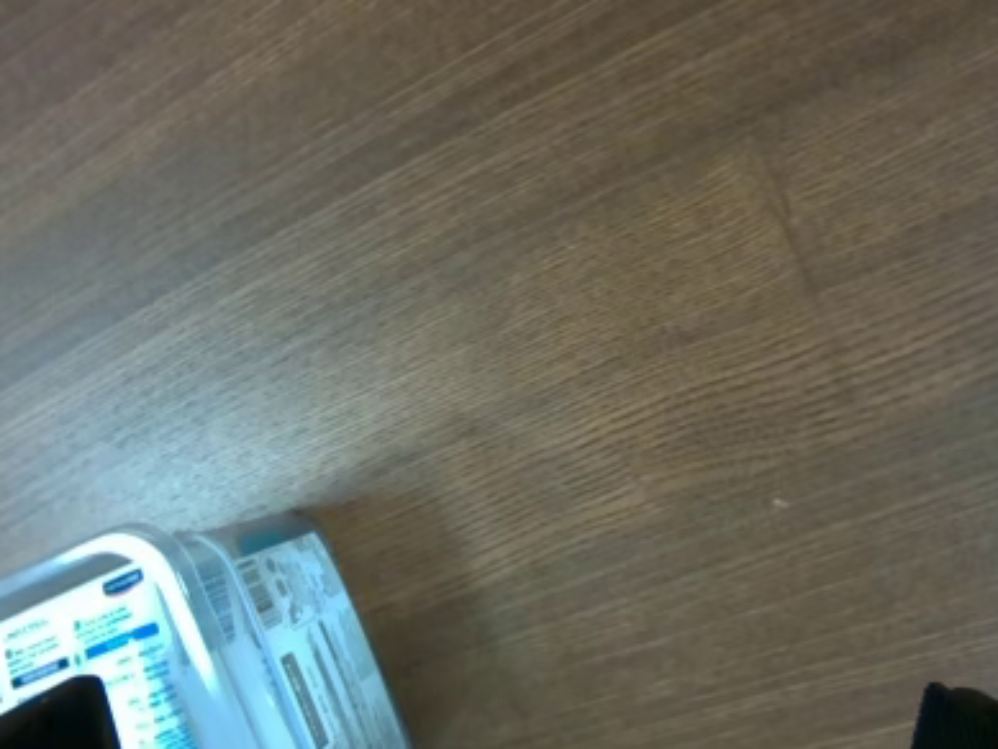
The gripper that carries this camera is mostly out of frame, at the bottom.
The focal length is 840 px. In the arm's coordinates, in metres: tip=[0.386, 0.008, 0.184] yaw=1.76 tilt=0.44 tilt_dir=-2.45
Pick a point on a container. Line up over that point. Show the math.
Container: pixel (203, 619)
Going straight down, the gripper lands at: (665, 495)
Offset right in the picture ≈ -0.124 m
Offset up in the picture ≈ -0.030 m
Picture right, in the arm's axes = (cos(yaw), sin(yaw)) = (cos(1.76), sin(1.76)) = (-0.188, 0.982)
Picture up, in the arm's axes = (-sin(yaw), cos(yaw)) = (-0.982, -0.188)
Move = offset right * picture right + offset up * picture up = -0.124 * (-0.188, 0.982) + (-0.030) * (-0.982, -0.188) = (0.053, -0.116) m
New position = tip + move = (0.386, 0.008) + (0.053, -0.116) = (0.439, -0.108) m
Length of the move = sqrt(0.053^2 + (-0.116)^2) = 0.128 m
Already lined up (within 0.02 m)? 0.128 >= 0.02, so no
